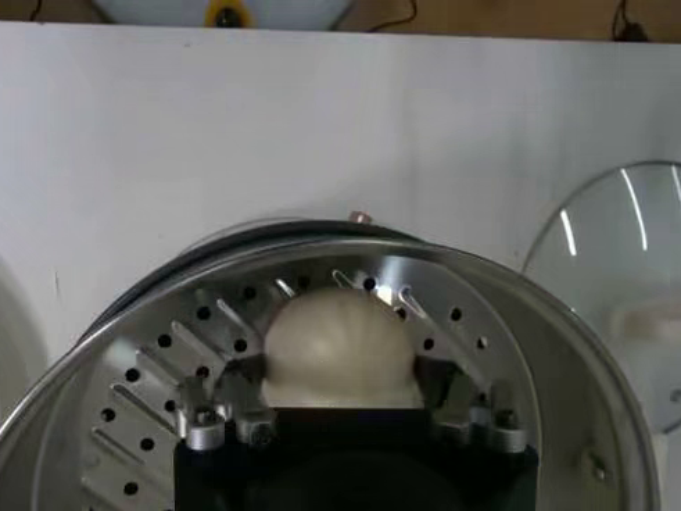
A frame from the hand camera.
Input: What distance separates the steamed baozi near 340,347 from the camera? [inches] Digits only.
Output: 8.7
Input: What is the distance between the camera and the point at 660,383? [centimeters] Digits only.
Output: 48.5
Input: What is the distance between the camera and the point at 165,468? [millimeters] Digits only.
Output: 222
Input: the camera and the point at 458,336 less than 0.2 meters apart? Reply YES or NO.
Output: NO.
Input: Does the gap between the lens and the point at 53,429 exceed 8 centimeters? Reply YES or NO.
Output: YES.
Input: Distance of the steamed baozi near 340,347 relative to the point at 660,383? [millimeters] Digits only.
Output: 435
